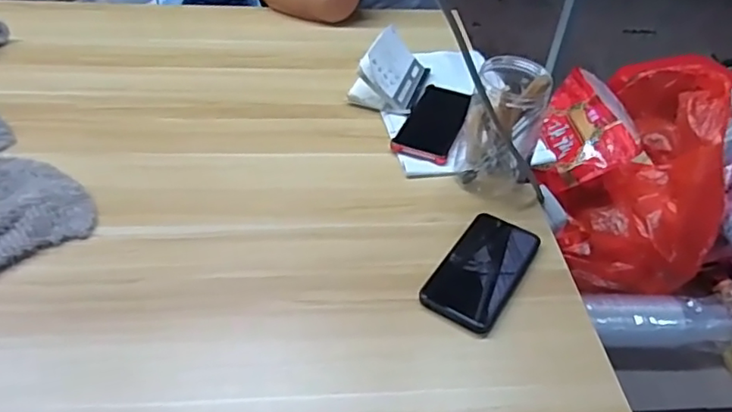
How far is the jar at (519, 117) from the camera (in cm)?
69.2
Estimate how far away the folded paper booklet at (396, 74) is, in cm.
86.8
